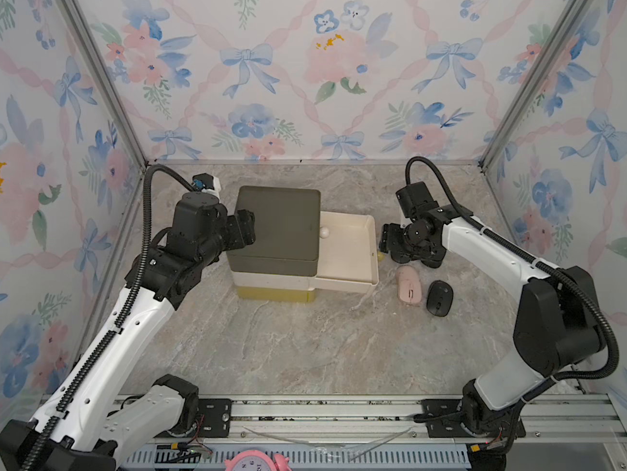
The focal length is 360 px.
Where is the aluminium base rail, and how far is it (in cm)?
(556, 420), 76.9 cm
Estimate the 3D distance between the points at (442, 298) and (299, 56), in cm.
74.1
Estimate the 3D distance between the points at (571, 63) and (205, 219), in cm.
97.6
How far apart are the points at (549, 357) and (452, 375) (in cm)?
41.0
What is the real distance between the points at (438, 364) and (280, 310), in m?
0.390
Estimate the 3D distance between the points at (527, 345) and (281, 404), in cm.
52.1
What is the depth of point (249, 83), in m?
1.048
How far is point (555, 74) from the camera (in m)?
0.954
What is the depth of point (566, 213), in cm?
91.2
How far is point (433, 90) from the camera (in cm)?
106.1
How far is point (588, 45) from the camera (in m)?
0.849
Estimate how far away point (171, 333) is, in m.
0.874
